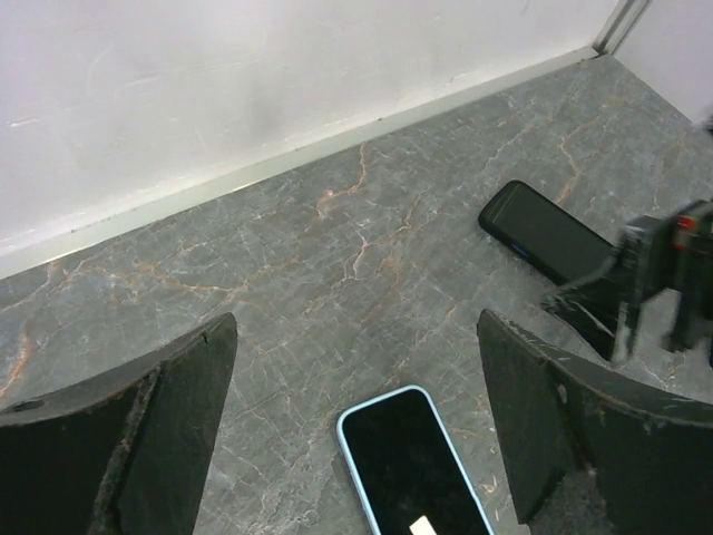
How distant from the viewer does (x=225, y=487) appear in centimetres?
29.7

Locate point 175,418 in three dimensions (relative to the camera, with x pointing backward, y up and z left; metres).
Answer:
(-0.099, -0.034, 0.043)

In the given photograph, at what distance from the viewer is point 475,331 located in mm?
377

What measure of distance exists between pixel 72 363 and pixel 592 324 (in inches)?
14.93

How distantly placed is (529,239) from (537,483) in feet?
1.143

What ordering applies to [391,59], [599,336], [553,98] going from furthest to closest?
1. [553,98]
2. [391,59]
3. [599,336]

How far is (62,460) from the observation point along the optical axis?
0.061m

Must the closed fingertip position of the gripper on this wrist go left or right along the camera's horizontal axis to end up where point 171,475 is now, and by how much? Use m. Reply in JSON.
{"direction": "left", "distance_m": 0.041}

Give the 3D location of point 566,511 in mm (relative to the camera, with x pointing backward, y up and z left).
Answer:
(-87, -49, -41)

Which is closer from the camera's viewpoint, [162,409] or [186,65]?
[162,409]

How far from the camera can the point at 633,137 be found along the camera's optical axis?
532 millimetres

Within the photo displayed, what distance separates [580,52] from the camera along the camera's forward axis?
0.631 meters

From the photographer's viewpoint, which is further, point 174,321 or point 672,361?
point 672,361

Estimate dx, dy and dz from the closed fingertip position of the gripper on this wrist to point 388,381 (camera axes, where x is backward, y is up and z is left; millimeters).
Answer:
(-197, -71, -22)

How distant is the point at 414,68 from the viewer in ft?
1.569

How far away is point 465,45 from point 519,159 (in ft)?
0.475

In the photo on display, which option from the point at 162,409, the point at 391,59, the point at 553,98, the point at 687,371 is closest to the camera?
the point at 162,409

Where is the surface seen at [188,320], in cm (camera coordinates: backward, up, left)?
(-35.0, -4.2, 14.0)

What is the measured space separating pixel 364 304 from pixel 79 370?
0.734ft

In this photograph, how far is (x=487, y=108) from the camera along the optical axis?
0.521 metres

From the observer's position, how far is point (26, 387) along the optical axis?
1.019 ft

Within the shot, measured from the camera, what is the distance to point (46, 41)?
0.271 meters

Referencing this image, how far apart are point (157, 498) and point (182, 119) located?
0.346 m

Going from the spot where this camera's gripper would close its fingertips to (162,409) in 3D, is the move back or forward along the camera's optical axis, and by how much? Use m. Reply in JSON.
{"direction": "back", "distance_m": 0.057}

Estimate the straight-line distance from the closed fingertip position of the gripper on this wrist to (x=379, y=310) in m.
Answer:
0.228

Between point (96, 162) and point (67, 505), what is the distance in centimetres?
35.9

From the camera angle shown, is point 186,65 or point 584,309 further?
point 186,65
